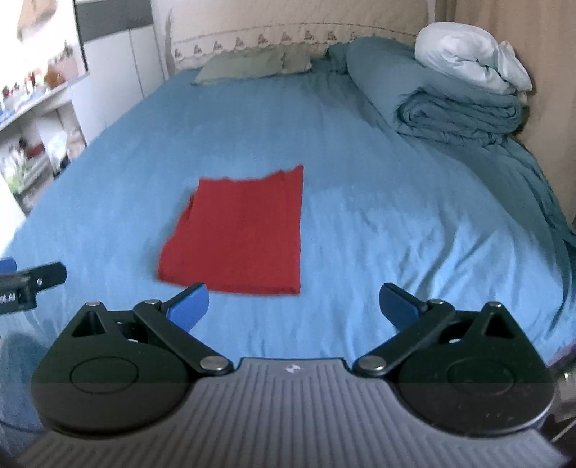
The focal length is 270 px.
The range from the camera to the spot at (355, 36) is 56 inches.
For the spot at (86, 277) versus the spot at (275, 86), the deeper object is the spot at (275, 86).
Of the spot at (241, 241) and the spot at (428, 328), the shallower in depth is the spot at (428, 328).
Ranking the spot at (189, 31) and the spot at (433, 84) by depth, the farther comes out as the spot at (189, 31).
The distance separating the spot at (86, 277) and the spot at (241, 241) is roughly 14 inches.
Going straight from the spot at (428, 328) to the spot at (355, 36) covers 76 inches.
